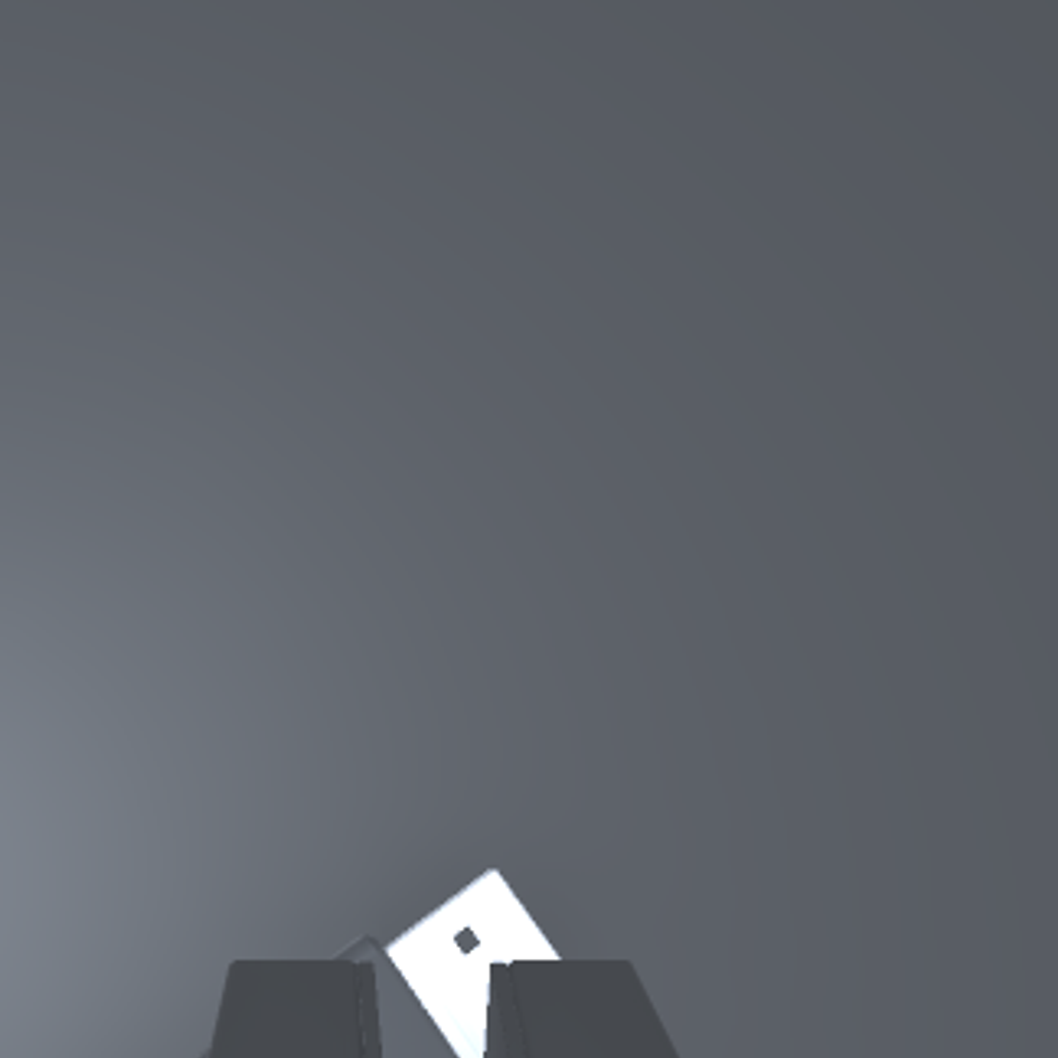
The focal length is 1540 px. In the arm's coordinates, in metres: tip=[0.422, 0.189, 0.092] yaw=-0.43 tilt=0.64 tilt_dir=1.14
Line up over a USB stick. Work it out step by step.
USB stick: at (416, 1010)
Spot straight below the gripper: (391, 1006)
Gap right in the image ≈ 0.002 m
Gap up in the image ≈ 0.000 m
Image right, in the arm's axes = (cos(yaw), sin(yaw)) = (cos(-0.43), sin(-0.43)) = (0.909, -0.417)
Image up, in the arm's axes = (-sin(yaw), cos(yaw)) = (0.417, 0.909)
Move = gap right * image right + gap up * image up = 0.002 * (0.909, -0.417) + 0.000 * (0.417, 0.909) = (0.002, -0.001) m
Target = tip + move = (0.422, 0.189) + (0.002, -0.001) = (0.424, 0.188) m
Length of the move = sqrt(0.002^2 + (-0.001)^2) = 0.002 m
Lined up already (within 0.02 m)? 0.002 < 0.02, so yes
